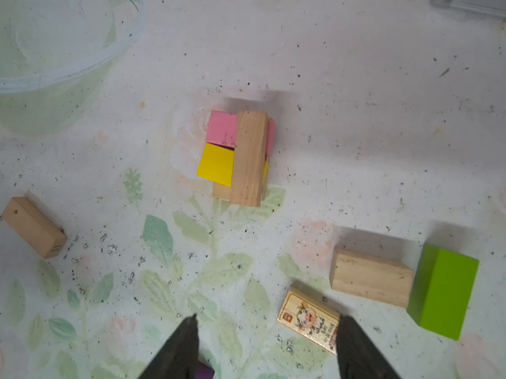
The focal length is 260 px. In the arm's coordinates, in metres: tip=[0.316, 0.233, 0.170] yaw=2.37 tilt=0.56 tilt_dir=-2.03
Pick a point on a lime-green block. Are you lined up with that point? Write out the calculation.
Lime-green block: pixel (447, 270)
Where the gripper would land: (296, 250)
Gap right in the image ≈ 0.117 m
Gap up in the image ≈ -0.006 m
Image right, in the arm's axes = (cos(yaw), sin(yaw)) = (cos(2.37), sin(2.37)) = (-0.717, 0.697)
Image up, in the arm's axes = (-sin(yaw), cos(yaw)) = (-0.697, -0.717)
Move = gap right × image right + gap up × image up = 0.117 × (-0.717, 0.697) + (-0.006) × (-0.697, -0.717) = (-0.080, 0.086) m
Goal = tip + move = (0.316, 0.233) + (-0.080, 0.086) = (0.236, 0.319) m
Length of the move = √((-0.080)² + 0.086²) = 0.117 m
Lined up (within 0.02 m)? 0.117 ≥ 0.02, so no
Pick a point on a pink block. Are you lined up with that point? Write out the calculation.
Pink block: pixel (224, 122)
Where the gripper would land: (296, 250)
Gap right in the image ≈ -0.063 m
Gap up in the image ≈ 0.110 m
Image right, in the arm's axes = (cos(yaw), sin(yaw)) = (cos(2.37), sin(2.37)) = (-0.717, 0.697)
Image up, in the arm's axes = (-sin(yaw), cos(yaw)) = (-0.697, -0.717)
Move = gap right × image right + gap up × image up = -0.063 × (-0.717, 0.697) + 0.110 × (-0.697, -0.717) = (-0.031, -0.123) m
Goal = tip + move = (0.316, 0.233) + (-0.031, -0.123) = (0.285, 0.110) m
Length of the move = √((-0.031)² + (-0.123)²) = 0.127 m
Lined up (within 0.02 m)? 0.127 ≥ 0.02, so no
